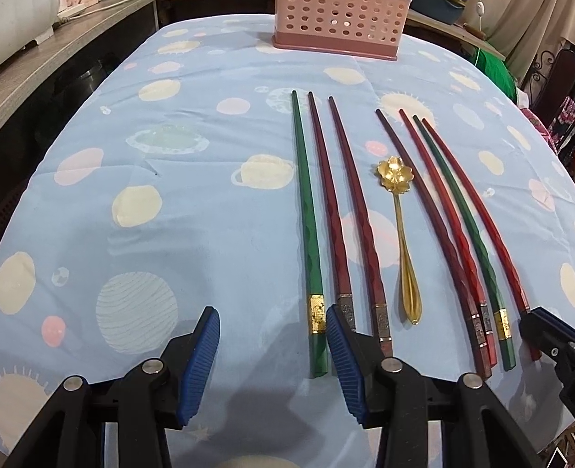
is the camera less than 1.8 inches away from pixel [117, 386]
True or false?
False.
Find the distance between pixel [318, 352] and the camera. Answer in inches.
~4.9 inches.
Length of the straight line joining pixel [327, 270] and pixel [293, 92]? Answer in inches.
~7.2 inches.
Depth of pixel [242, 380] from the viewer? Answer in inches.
~4.6 inches.
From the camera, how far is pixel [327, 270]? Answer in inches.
~5.9 inches.
